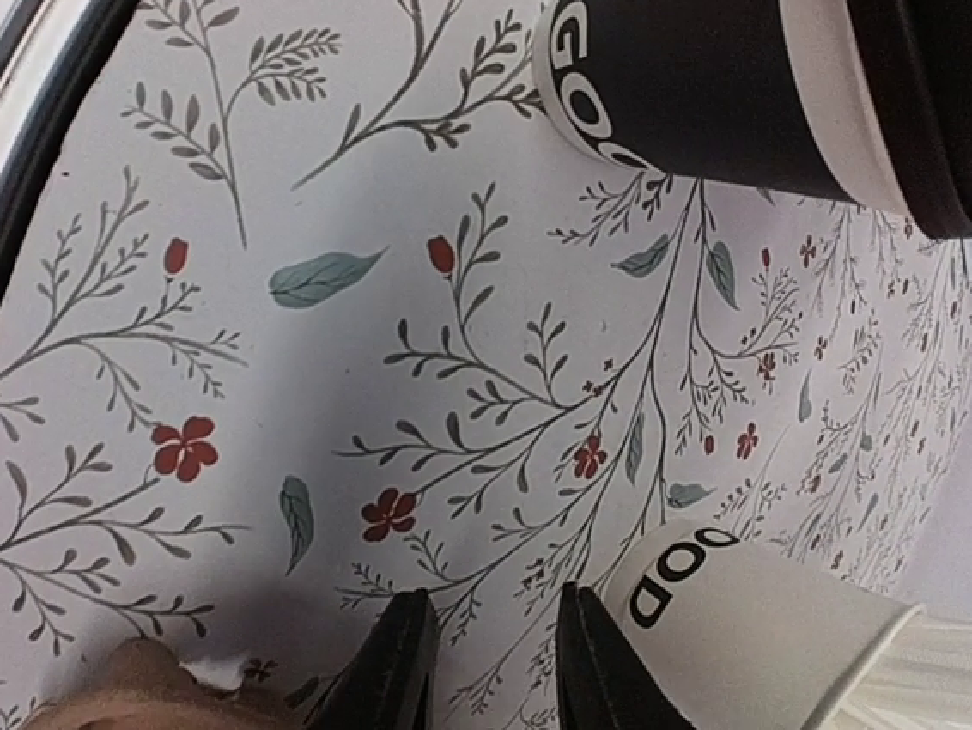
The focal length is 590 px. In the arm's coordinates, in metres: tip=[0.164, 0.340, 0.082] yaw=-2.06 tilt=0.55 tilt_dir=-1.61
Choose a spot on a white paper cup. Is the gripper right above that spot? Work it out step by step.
White paper cup: pixel (754, 639)
Where the gripper would land: (360, 454)
Error right in the image: about 0.097 m
Error up in the image: about -0.067 m
Image right, in the arm's axes = (cos(yaw), sin(yaw)) = (cos(-2.06), sin(-2.06)) = (-0.470, -0.883)
Image up, in the arm's axes = (-sin(yaw), cos(yaw)) = (0.883, -0.470)
Move = error right * image right + error up * image up = 0.097 * (-0.470, -0.883) + (-0.067) * (0.883, -0.470) = (-0.105, -0.054) m
New position = tip + move = (0.164, 0.340) + (-0.105, -0.054) = (0.059, 0.286) m
Length of the move = sqrt((-0.105)^2 + (-0.054)^2) = 0.118 m
Lined up (within 0.02 m)? 0.118 >= 0.02, so no
